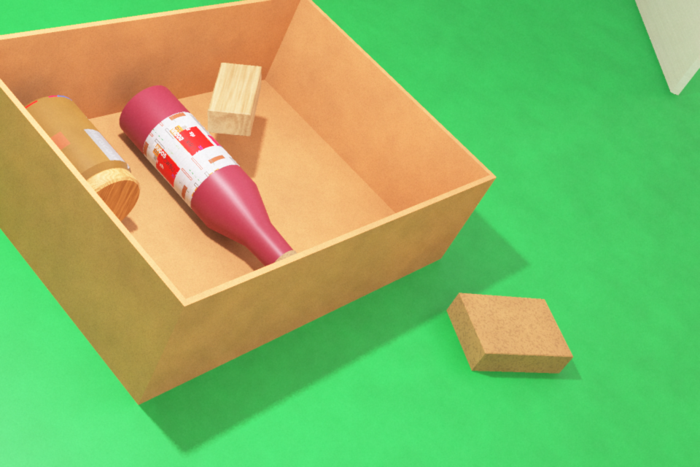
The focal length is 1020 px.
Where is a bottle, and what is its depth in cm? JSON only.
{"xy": [202, 172], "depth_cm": 92.9}
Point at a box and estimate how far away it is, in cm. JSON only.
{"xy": [508, 334], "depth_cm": 98.8}
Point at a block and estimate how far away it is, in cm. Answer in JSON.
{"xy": [235, 99], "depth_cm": 97.7}
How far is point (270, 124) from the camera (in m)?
1.11
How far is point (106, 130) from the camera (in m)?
1.00
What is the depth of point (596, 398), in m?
1.02
